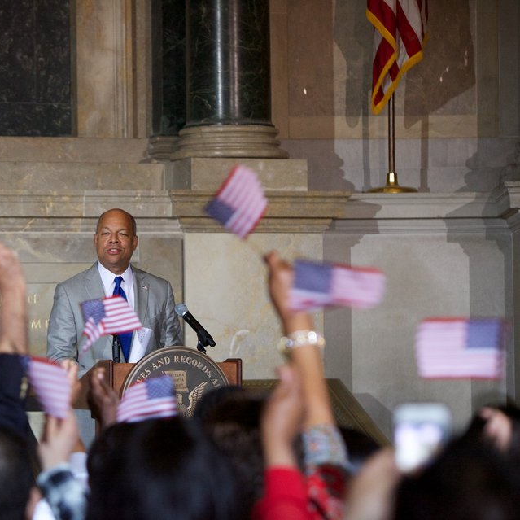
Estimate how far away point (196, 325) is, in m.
12.49
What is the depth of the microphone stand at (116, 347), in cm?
1339.8
